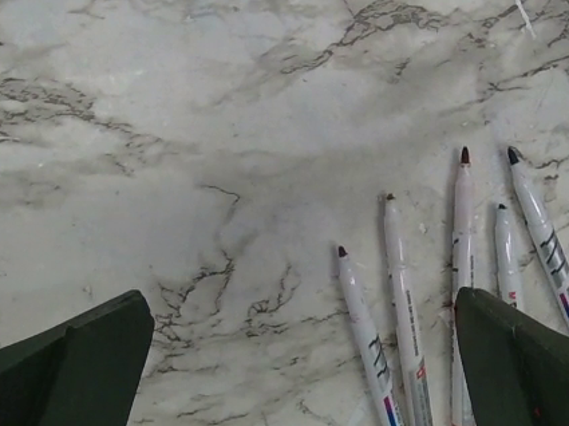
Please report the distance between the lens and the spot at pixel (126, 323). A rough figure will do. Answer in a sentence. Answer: Relative to the camera, the spot at pixel (126, 323) sits at a depth of 0.13 metres.
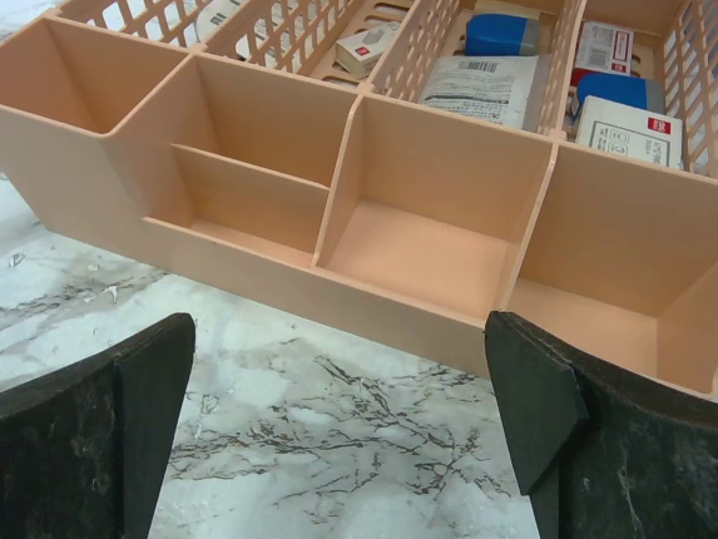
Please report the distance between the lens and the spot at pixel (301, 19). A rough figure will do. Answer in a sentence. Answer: Relative to the camera, the spot at pixel (301, 19) sits at a depth of 0.31 metres.
